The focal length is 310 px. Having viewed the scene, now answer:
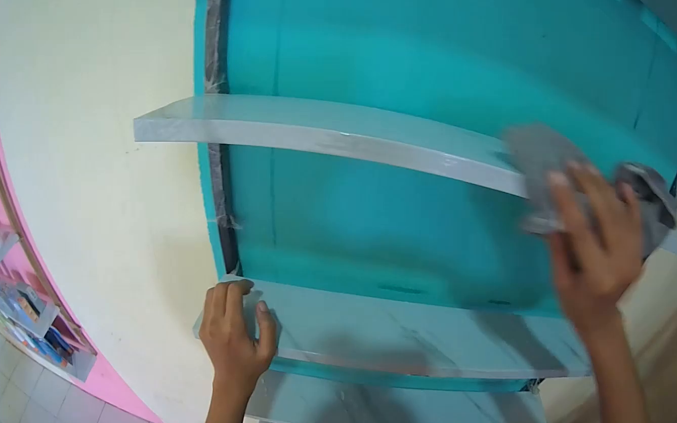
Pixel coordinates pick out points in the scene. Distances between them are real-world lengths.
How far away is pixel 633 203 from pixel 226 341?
0.37m

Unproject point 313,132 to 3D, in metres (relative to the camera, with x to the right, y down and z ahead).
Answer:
(-0.015, -0.047, 0.179)

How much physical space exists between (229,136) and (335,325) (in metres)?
0.24

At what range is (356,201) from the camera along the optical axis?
34.5 centimetres

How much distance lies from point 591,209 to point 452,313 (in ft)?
0.85

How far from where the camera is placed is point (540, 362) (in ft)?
0.98

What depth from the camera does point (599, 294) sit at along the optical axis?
0.15 meters

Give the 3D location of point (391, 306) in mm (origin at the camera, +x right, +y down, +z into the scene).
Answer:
(67, 119, 376)

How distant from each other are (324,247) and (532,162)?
0.877 ft

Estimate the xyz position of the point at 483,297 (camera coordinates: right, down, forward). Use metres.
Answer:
(0.206, 0.118, 0.395)

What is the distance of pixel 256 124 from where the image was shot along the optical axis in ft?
0.59

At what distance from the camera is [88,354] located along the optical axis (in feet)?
2.18

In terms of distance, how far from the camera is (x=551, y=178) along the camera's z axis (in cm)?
16.2

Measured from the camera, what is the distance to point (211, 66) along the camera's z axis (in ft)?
0.83

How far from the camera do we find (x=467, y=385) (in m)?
0.50

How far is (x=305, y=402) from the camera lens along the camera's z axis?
18.13 inches

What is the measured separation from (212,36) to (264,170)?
0.16 m
